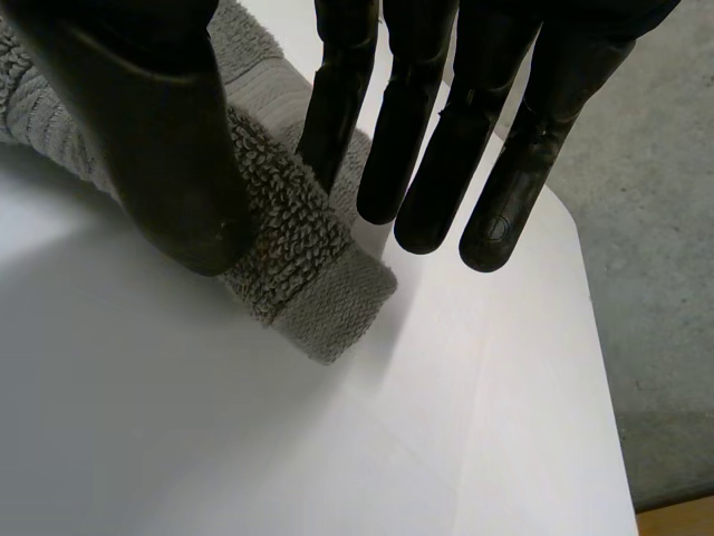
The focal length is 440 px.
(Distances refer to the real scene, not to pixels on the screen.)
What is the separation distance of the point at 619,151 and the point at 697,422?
0.479m

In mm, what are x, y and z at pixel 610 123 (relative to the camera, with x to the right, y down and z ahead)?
(329, -180, 556)

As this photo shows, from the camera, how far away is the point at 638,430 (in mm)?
752

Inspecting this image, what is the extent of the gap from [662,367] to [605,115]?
0.411m

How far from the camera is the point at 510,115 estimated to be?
58.9 centimetres

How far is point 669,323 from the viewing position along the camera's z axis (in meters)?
0.648

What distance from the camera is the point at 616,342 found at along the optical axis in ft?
2.266

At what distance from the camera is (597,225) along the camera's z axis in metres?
0.619

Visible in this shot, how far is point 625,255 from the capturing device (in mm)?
625

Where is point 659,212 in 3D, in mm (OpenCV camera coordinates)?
(411, -69, 584)

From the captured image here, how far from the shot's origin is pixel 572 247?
19.82 inches

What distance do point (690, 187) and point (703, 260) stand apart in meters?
0.110

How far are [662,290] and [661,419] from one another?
0.251 m

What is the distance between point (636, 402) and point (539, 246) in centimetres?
49.5

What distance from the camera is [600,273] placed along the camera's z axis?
0.649m

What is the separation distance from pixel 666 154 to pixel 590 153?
0.284 ft

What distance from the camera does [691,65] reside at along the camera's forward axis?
1.647 feet

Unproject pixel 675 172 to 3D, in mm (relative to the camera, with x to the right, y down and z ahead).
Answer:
(412, -117, 556)
